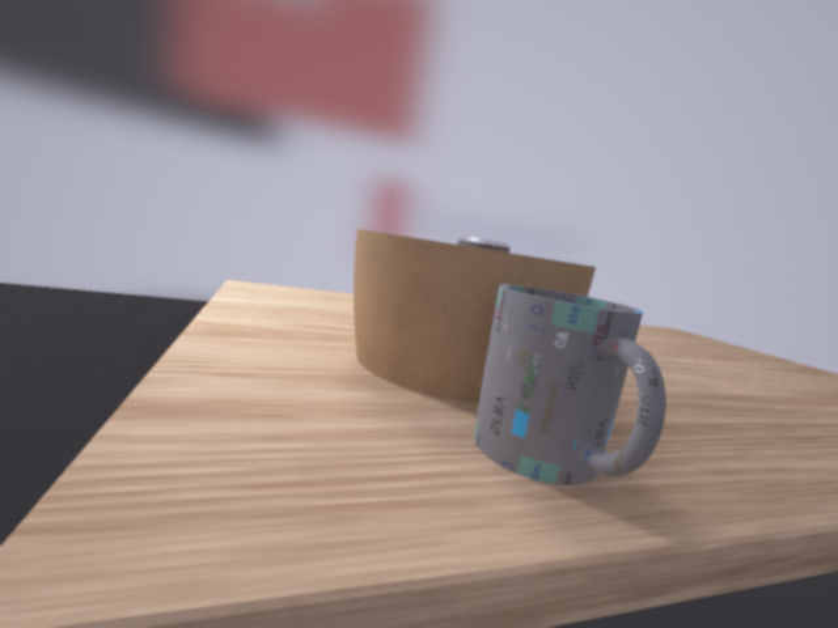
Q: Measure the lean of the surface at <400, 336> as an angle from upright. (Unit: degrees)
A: 9
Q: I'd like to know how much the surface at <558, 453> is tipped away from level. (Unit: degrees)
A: 88
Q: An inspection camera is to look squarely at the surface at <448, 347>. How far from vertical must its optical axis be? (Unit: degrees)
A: 81
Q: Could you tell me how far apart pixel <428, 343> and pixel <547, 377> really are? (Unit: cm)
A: 10.6
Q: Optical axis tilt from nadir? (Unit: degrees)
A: 80
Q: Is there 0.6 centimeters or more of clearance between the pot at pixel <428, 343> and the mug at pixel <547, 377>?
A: Yes
